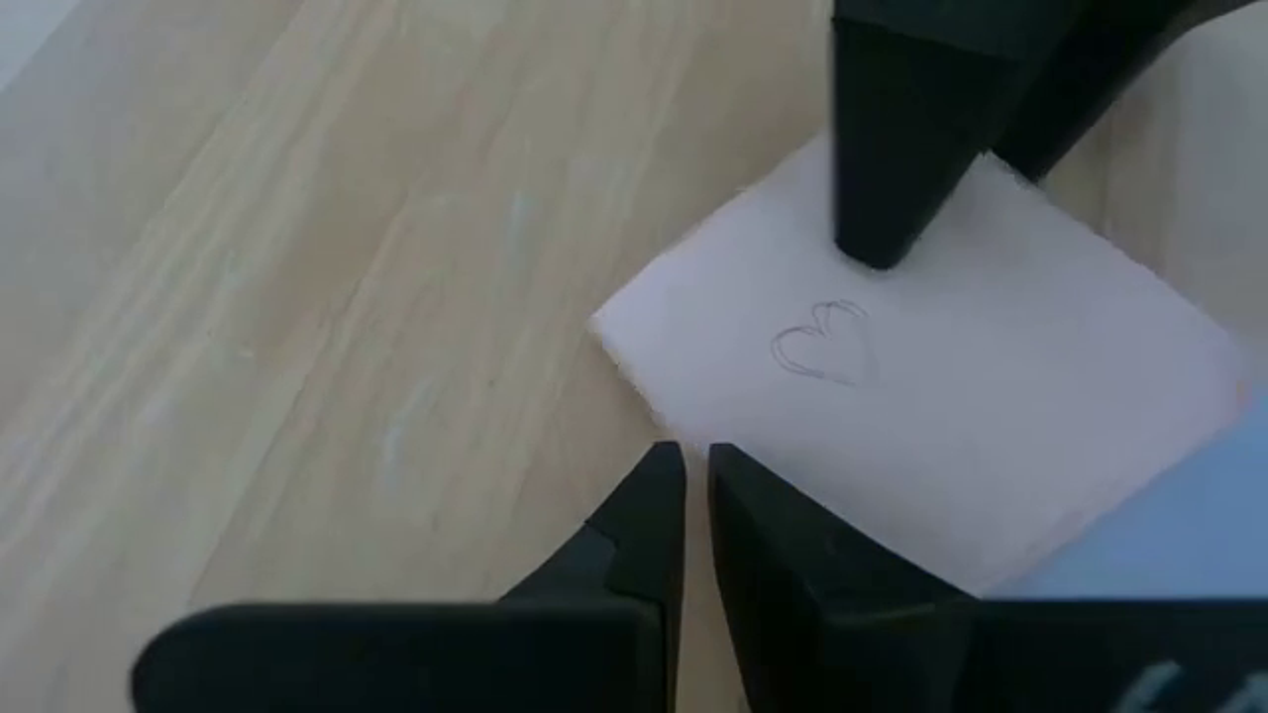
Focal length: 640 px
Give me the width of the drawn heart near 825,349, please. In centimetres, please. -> around 1.8 cm
